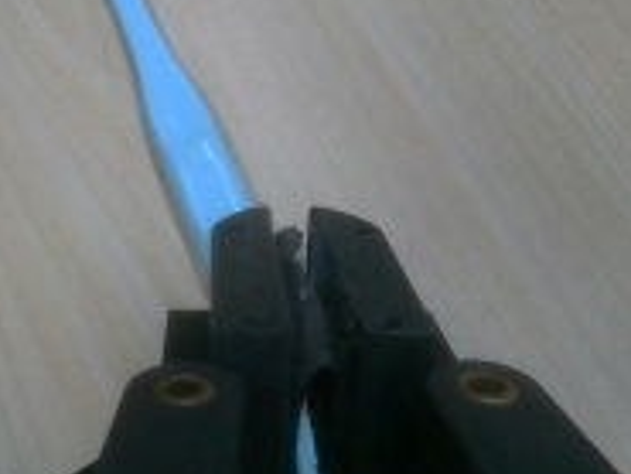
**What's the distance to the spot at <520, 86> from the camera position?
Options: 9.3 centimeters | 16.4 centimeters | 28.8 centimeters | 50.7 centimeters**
16.4 centimeters

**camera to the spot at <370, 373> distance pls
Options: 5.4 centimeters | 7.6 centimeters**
7.6 centimeters

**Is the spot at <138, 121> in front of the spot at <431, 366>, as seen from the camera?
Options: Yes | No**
No

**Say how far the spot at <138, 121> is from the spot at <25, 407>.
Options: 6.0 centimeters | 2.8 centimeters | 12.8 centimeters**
6.0 centimeters

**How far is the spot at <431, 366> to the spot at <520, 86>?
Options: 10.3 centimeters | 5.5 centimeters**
10.3 centimeters

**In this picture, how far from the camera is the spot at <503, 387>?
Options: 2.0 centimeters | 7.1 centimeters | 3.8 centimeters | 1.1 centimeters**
7.1 centimeters

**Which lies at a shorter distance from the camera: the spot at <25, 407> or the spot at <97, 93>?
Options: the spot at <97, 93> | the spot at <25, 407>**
the spot at <25, 407>

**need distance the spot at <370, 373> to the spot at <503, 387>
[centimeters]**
1.3 centimeters

